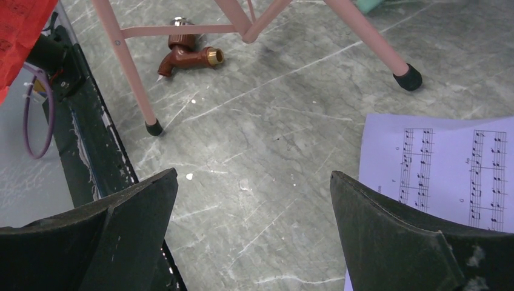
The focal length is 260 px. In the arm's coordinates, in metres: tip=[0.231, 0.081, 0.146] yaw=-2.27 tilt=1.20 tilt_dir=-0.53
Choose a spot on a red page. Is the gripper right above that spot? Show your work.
Red page: at (25, 13)
Spot straight below the gripper: (309, 198)
Error right in the picture ~ -0.237 m
Error up in the picture ~ 0.174 m
Picture right, in the arm's axes = (cos(yaw), sin(yaw)) = (cos(-2.27), sin(-2.27)) = (-0.644, -0.765)
Picture up, in the arm's axes = (-sin(yaw), cos(yaw)) = (0.765, -0.644)
Move = error right * picture right + error up * picture up = -0.237 * (-0.644, -0.765) + 0.174 * (0.765, -0.644) = (0.286, 0.069) m
Target = tip + move = (0.231, 0.081) + (0.286, 0.069) = (0.517, 0.150) m
Distance to move = sqrt(0.286**2 + 0.069**2) = 0.294 m
Lined up (within 0.02 m)? 0.294 >= 0.02, so no
